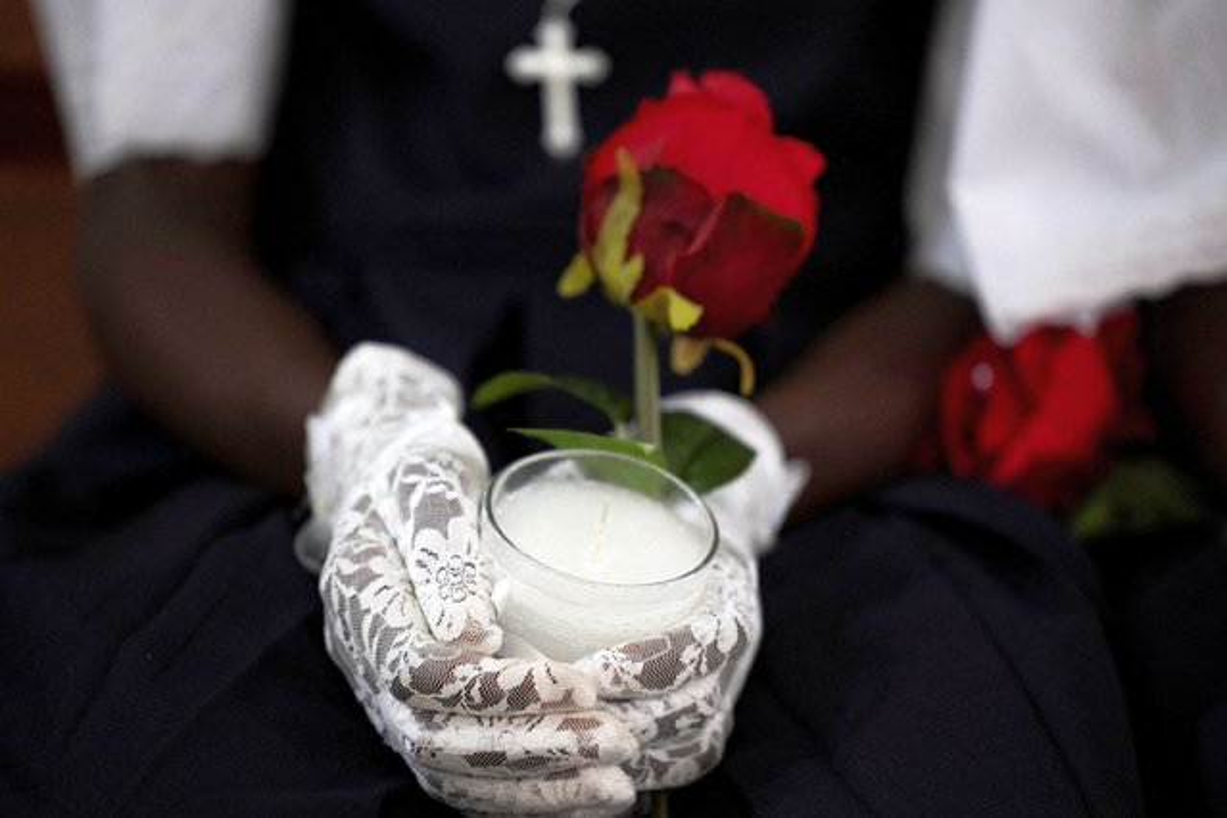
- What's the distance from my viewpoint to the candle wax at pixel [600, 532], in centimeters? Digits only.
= 52.7
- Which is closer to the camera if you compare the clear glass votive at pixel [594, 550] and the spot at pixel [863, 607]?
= clear glass votive at pixel [594, 550]
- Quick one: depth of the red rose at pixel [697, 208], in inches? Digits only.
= 20.1
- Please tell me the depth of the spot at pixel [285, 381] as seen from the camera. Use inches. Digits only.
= 26.7
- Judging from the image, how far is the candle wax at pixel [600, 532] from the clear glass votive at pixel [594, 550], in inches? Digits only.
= 0.3
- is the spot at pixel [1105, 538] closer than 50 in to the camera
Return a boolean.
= true
